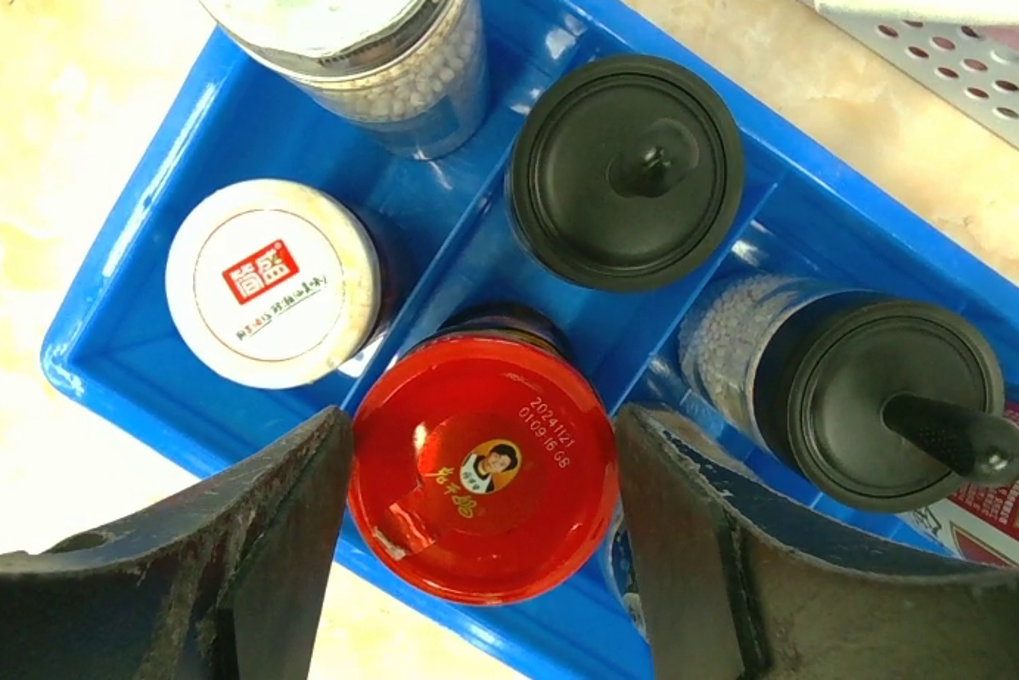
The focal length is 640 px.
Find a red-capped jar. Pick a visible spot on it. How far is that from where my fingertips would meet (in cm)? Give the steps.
Where the fingertips would meet: at (483, 418), depth ≈ 14.9 cm
Red-capped jar: at (484, 462), depth ≈ 14.2 cm
Forward = object depth - fingertip depth = 14.2 - 14.9 = -0.7 cm
Right of the fingertips ≈ 0.0 cm
Down from the fingertips ≈ 0.9 cm
Straight-line distance = √(forward² + right² + down²) = √((-0.7)² + 0.0² + 0.9²) = 1.1 cm
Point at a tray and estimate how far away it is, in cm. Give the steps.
Position in the image: (245, 130)
Edges: (119, 199), (1005, 280)
Apparent size = √((1005 - 119)² + (280 - 199)²) = 890 px
Actual size ≈ 28.2 cm
Depth = focal length × actual size / apparent size = 640 × 28.2 / 890 = 20.3 cm
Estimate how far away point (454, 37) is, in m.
0.15
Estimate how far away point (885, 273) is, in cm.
22.8
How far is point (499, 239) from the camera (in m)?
0.28
